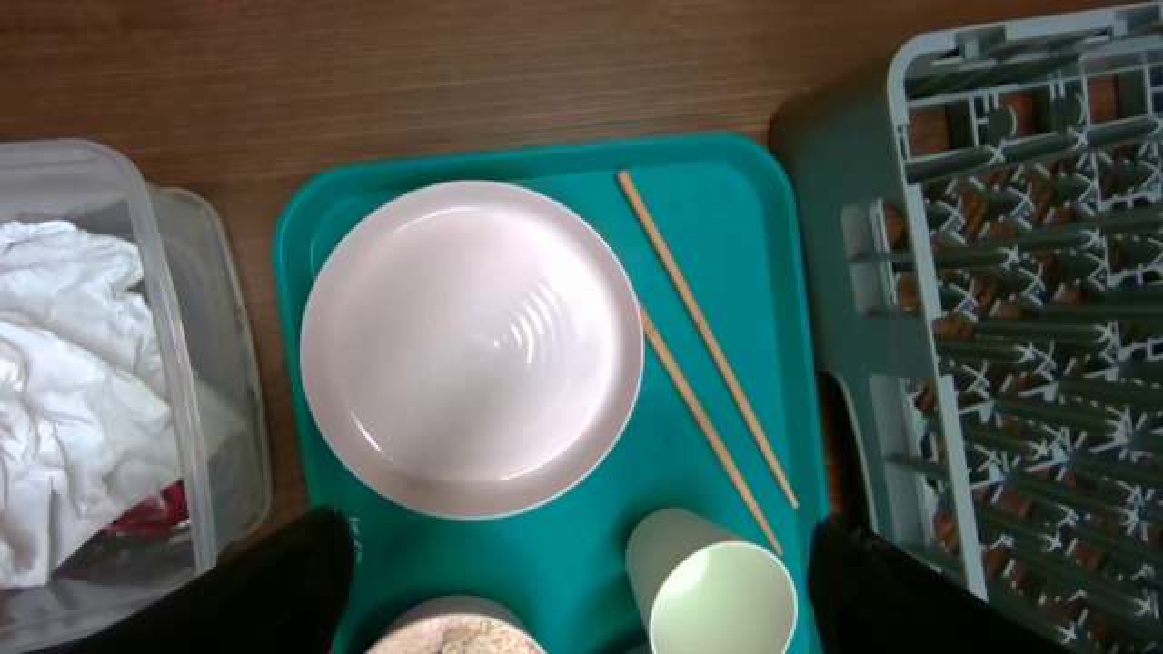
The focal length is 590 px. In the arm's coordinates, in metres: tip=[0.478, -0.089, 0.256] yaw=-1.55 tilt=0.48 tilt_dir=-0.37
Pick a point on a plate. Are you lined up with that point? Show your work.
Plate: at (469, 344)
Where the gripper would land: (495, 380)
Error right in the picture ≈ -0.015 m
Error up in the picture ≈ 0.021 m
Picture right, in the arm's axes = (cos(yaw), sin(yaw)) = (cos(-1.55), sin(-1.55)) = (0.021, -1.000)
Picture up, in the arm's axes = (-sin(yaw), cos(yaw)) = (1.000, 0.021)
Move = error right × picture right + error up × picture up = -0.015 × (0.021, -1.000) + 0.021 × (1.000, 0.021) = (0.021, 0.015) m
Target = tip + move = (0.478, -0.089) + (0.021, 0.015) = (0.499, -0.074) m
Distance to move = √(0.021² + 0.015²) = 0.026 m
Lined up (within 0.02 m)? 0.026 ≥ 0.02, so no
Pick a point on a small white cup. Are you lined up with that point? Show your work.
Small white cup: at (713, 584)
Where the gripper would land: (495, 380)
Error right in the picture ≈ 0.109 m
Error up in the picture ≈ -0.099 m
Picture right, in the arm's axes = (cos(yaw), sin(yaw)) = (cos(-1.55), sin(-1.55)) = (0.021, -1.000)
Picture up, in the arm's axes = (-sin(yaw), cos(yaw)) = (1.000, 0.021)
Move = error right × picture right + error up × picture up = 0.109 × (0.021, -1.000) + (-0.099) × (1.000, 0.021) = (-0.097, -0.111) m
Target = tip + move = (0.478, -0.089) + (-0.097, -0.111) = (0.381, -0.200) m
Distance to move = √((-0.097)² + (-0.111)²) = 0.147 m
Lined up (within 0.02 m)? 0.147 ≥ 0.02, so no
